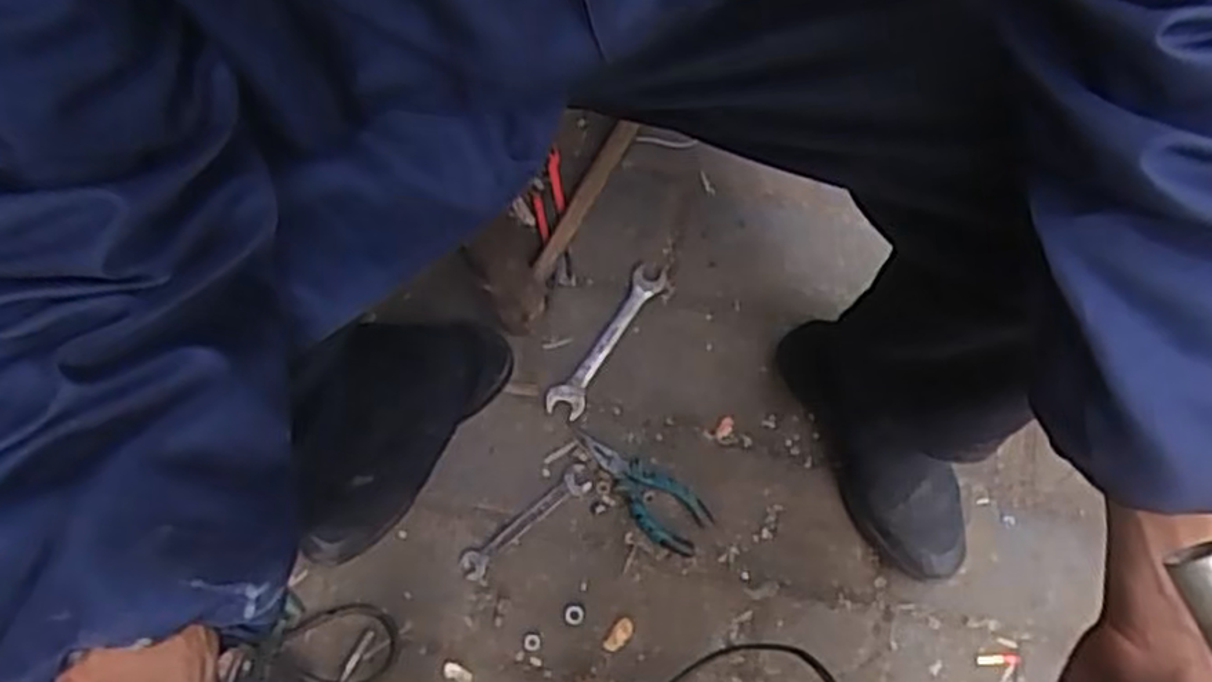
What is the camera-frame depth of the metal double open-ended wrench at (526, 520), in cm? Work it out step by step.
Edges: (462, 573), (588, 470)
Actual span across the view: about 15.2 cm
Apparent span = sqrt((588 - 462)^2 + (573 - 470)^2) = 163 px
Focal length: about 960 px
Depth = focal length * actual span / apparent span = 960 * 15.2 / 163 = 89.5 cm
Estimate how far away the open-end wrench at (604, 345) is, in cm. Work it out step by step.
Edges: (654, 263), (550, 414)
Actual span across the view: about 18.1 cm
Apparent span = sqrt((654 - 550)^2 + (414 - 263)^2) = 183 px
Depth = focal length * actual span / apparent span = 960 * 18.1 / 183 = 95.0 cm
